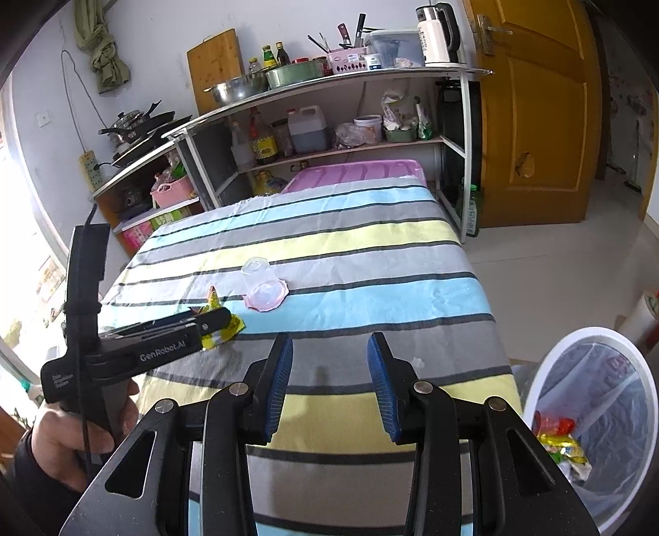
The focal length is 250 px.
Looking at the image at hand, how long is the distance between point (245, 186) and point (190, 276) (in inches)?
41.31

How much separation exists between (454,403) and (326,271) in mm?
208

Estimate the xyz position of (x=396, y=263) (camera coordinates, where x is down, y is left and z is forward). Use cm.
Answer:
(-1.4, -7.0, 25.1)

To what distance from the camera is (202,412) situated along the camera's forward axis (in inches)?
2.75

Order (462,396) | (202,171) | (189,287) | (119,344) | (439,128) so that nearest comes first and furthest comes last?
(119,344)
(462,396)
(189,287)
(202,171)
(439,128)

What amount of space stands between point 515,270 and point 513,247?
153 millimetres

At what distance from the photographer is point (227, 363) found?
8.08 inches

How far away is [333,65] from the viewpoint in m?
0.700

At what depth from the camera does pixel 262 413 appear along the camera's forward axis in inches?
2.73

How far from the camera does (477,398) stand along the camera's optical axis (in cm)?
13.8

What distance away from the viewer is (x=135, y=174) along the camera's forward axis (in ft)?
3.043

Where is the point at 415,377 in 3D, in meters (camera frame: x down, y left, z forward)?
(0.038, -0.033, 0.087)

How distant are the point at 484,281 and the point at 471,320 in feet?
2.612

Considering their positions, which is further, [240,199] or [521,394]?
[240,199]

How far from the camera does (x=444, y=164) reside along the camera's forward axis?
3.537ft

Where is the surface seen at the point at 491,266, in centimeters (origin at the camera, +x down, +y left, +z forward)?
(-4.5, -66.2, 86.8)

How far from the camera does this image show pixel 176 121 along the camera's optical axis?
33.25 inches

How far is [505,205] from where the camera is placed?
932 mm

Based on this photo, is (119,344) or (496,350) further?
(496,350)

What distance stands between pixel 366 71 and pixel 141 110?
1.316 m

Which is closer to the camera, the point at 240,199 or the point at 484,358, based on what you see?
the point at 484,358

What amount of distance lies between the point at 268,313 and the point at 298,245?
10.7 cm

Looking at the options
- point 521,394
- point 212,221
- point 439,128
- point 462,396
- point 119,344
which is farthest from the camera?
point 439,128
